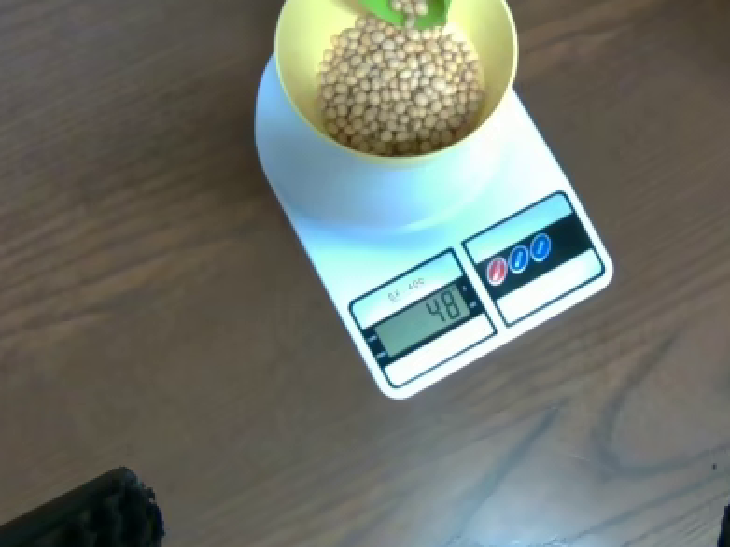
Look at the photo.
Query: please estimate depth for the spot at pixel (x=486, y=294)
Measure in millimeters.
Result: 338
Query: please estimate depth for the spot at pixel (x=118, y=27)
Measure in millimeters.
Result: 413
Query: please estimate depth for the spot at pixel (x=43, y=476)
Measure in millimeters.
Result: 361
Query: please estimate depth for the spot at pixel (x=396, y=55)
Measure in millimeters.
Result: 336
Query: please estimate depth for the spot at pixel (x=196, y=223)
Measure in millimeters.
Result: 382
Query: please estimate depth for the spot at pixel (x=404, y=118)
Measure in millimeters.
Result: 327
